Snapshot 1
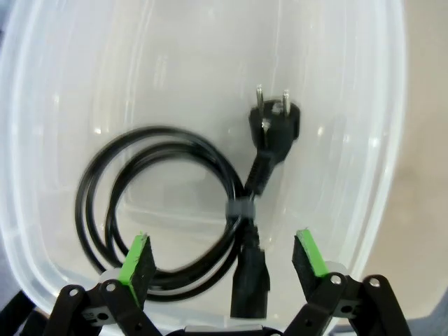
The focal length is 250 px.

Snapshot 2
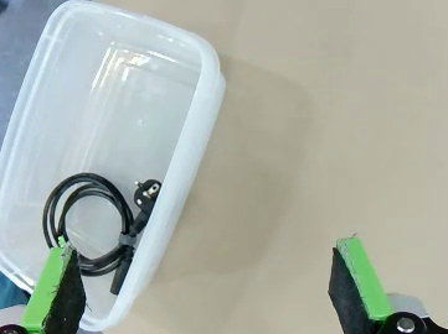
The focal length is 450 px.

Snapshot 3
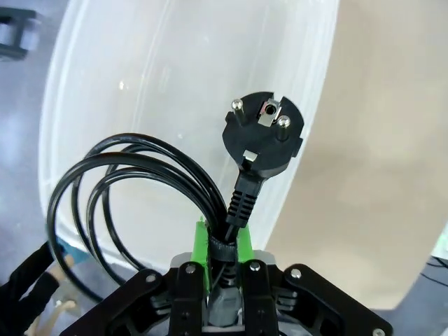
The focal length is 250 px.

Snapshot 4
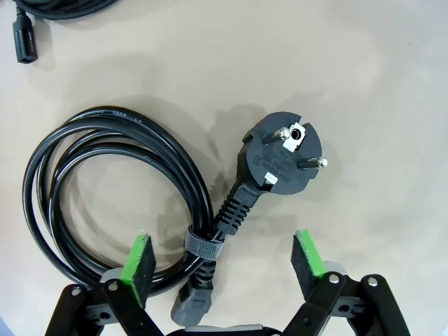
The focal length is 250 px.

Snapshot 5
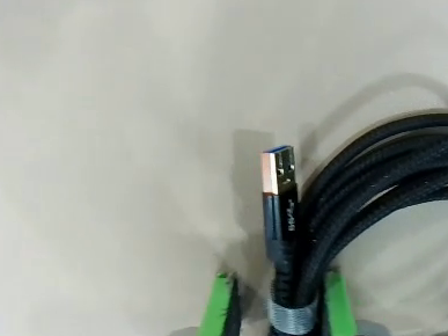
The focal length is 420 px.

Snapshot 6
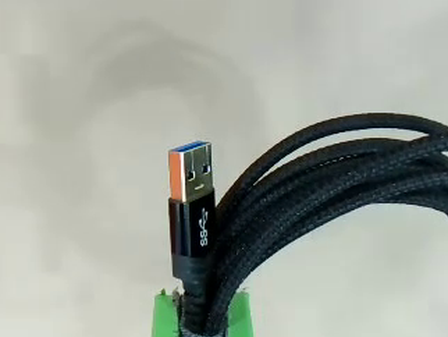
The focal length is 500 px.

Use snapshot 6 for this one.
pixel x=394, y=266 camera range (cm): 29.3
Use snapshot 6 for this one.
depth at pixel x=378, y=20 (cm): 24.8
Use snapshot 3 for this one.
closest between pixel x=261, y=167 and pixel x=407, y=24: pixel x=261, y=167
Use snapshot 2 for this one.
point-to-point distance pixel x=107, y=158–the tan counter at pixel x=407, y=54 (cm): 38.2
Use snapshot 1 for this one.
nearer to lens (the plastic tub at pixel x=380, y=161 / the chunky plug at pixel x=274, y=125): chunky plug
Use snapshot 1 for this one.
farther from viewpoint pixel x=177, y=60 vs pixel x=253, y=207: pixel x=177, y=60
